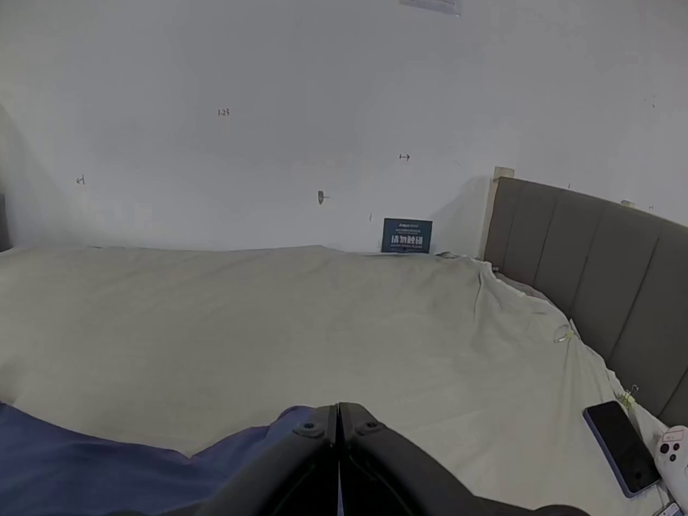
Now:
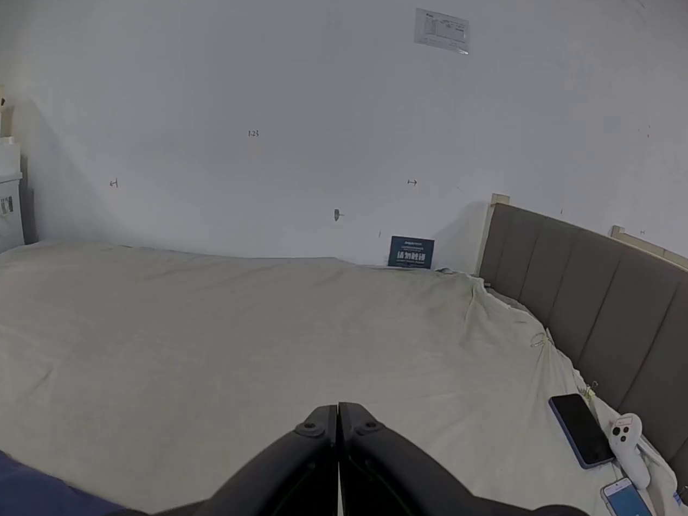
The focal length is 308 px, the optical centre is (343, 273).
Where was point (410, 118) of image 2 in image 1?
[399, 86]
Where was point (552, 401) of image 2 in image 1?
[587, 413]
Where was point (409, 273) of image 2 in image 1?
[406, 259]
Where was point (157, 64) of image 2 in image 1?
[120, 48]
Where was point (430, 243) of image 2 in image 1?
[427, 225]
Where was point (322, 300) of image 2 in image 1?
[305, 296]
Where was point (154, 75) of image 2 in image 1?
[117, 60]
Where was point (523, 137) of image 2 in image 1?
[525, 105]
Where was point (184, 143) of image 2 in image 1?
[150, 130]
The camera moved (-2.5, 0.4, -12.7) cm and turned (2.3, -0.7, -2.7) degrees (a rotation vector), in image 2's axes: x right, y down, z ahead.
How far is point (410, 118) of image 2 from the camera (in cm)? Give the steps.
Same point in image 1: (399, 86)
Lens distortion: too large to triangulate
Depth ≈ 103.2 cm
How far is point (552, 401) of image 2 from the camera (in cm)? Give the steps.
Same point in image 1: (587, 413)
Lens distortion: too large to triangulate
Depth ≈ 44.7 cm
